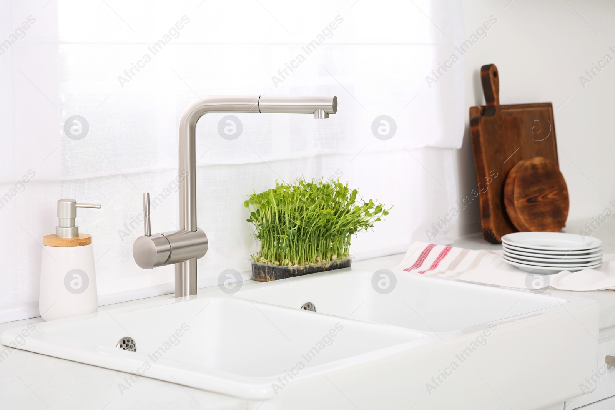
### Out of the green sprout and the soap dispenser, which has the greater longest dimension?
green sprout

### Please compare the dispenser pump nozzle and the white ceramic sink basin near (402, 301) and say which is nearer to the camera.
dispenser pump nozzle

### What is the longest dimension of the stainless steel kitchen faucet? (in feet) Roughly is fine.
1

